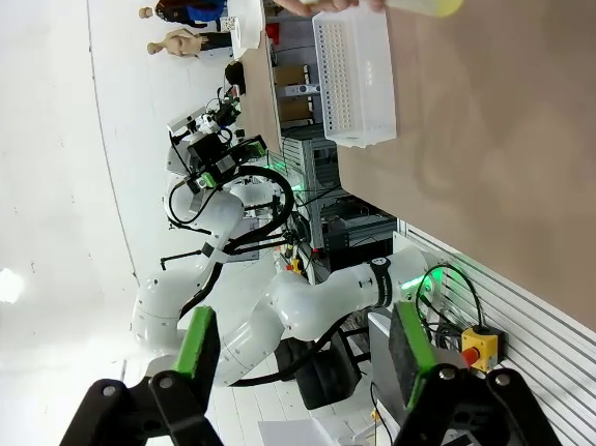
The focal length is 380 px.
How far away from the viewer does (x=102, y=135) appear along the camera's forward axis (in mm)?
3435

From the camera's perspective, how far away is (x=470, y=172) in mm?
511

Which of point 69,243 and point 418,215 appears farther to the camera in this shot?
point 69,243

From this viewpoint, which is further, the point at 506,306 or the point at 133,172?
the point at 133,172

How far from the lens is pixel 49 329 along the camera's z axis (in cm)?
344.8

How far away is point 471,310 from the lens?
2.530 feet

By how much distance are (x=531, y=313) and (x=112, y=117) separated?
3882 mm

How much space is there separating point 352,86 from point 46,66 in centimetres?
375.1

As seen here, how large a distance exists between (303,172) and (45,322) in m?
3.67

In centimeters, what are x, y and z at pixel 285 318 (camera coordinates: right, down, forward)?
(-2.7, 21.2, 81.4)

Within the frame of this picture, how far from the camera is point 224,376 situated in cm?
83.1

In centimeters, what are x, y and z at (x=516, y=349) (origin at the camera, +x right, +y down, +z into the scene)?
(43.6, 25.2, 62.9)

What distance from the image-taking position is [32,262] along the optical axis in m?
3.52

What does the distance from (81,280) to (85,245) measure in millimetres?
443

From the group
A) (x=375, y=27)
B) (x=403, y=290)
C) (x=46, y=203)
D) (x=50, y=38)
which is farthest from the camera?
(x=46, y=203)

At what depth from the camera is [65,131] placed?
3.30 m

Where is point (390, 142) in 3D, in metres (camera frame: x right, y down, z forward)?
(0.185, -0.161, 0.722)

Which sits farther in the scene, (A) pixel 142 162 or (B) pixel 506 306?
(A) pixel 142 162

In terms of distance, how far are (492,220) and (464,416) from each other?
0.46 m

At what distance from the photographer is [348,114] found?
849 mm

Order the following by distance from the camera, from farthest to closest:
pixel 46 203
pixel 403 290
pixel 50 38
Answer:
1. pixel 46 203
2. pixel 50 38
3. pixel 403 290

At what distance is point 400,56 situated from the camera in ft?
2.00

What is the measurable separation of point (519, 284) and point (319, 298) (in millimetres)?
458
